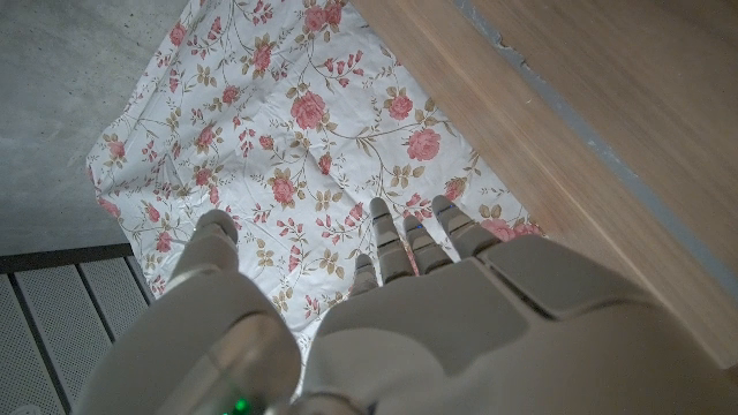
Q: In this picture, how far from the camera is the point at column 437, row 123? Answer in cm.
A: 49 cm
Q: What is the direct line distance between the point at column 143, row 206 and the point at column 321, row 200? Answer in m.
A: 0.57 m
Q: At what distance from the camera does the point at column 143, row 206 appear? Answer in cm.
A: 74 cm
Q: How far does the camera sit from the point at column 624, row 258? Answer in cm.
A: 27 cm
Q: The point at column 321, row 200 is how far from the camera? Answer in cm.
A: 58 cm
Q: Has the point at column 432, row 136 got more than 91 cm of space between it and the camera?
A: no
